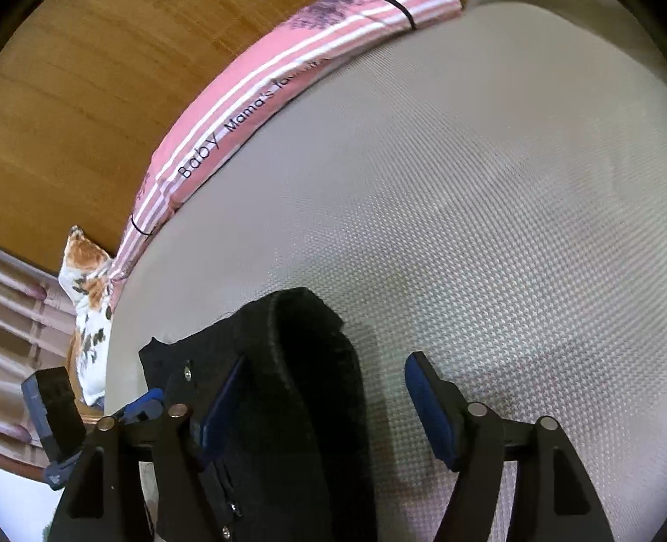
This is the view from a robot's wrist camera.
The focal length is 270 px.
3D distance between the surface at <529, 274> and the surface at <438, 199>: 0.067 m
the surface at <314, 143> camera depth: 0.240 m
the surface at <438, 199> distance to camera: 0.143 m
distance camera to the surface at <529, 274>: 0.099 m
